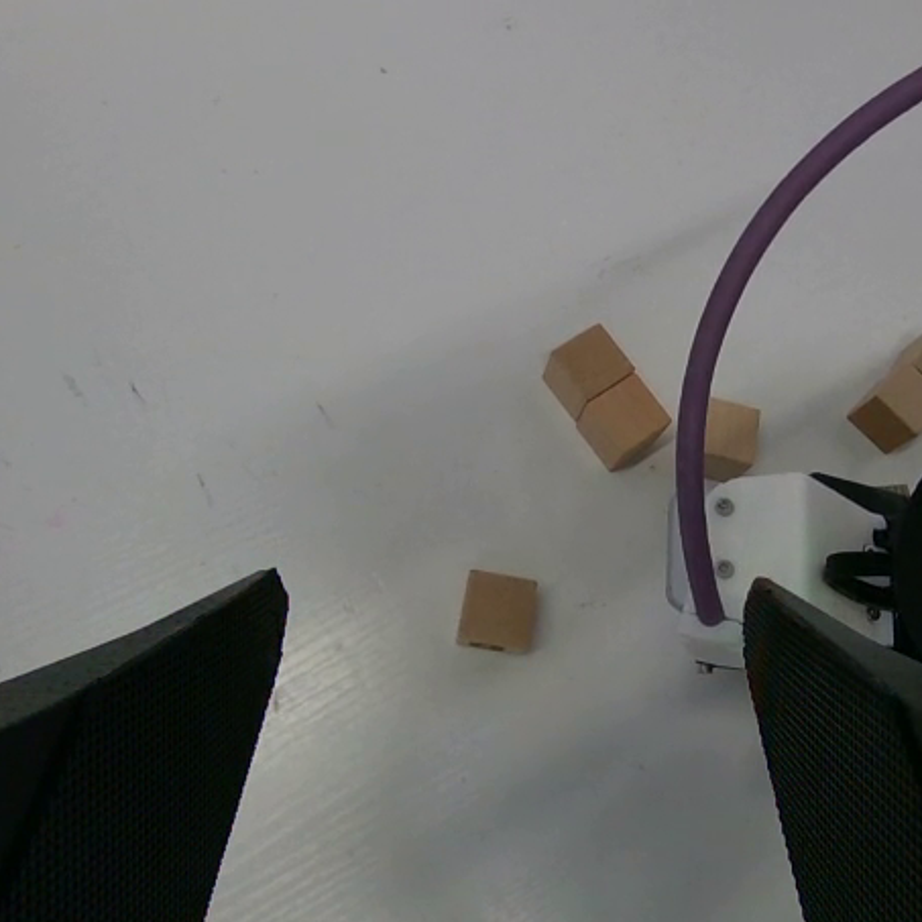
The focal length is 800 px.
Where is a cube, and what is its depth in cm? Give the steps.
Position in the image: (499, 605)
Endpoints: (462, 606), (536, 618)
Apparent span = √((536 - 462)² + (618 - 606)²) = 75 px
Actual span ≈ 3.2 cm
Depth = focal length · actual span / apparent span = 800 · 3.2 / 75 = 34.1 cm
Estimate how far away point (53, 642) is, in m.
0.336
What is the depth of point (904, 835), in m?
0.081
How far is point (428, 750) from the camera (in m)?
0.347
